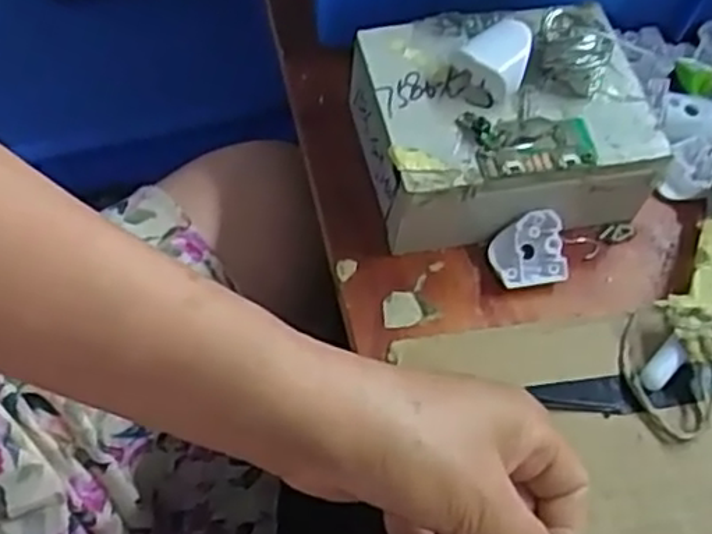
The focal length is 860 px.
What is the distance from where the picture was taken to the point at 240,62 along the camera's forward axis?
29.03 inches

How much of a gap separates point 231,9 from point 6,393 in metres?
0.447

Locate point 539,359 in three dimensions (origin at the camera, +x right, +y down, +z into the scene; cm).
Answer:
(7.8, 3.9, 36.9)

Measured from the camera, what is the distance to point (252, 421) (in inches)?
10.60

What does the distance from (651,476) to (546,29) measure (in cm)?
19.3

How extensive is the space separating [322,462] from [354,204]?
0.542ft

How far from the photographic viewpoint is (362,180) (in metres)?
0.416

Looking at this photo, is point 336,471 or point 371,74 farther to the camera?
point 371,74

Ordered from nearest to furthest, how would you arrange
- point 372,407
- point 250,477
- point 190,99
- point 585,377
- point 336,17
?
1. point 372,407
2. point 585,377
3. point 336,17
4. point 250,477
5. point 190,99

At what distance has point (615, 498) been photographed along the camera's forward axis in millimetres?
345

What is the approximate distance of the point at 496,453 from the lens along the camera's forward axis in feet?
0.926

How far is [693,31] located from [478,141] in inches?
7.11

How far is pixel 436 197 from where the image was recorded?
14.11 inches

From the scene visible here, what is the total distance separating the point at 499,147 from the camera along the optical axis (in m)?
0.364

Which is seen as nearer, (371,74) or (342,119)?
(371,74)

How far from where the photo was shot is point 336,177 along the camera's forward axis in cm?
41.6

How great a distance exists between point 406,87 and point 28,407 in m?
0.229

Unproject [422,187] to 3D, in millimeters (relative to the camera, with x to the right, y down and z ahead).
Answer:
(28, -33, 357)

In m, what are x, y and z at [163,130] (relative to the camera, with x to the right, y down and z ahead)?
(-0.170, -0.120, 0.754)

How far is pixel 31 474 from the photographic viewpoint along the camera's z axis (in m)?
0.393

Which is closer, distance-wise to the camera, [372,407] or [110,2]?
[372,407]

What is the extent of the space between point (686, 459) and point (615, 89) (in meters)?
0.162

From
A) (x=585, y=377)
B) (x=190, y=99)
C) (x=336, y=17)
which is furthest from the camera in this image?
(x=190, y=99)
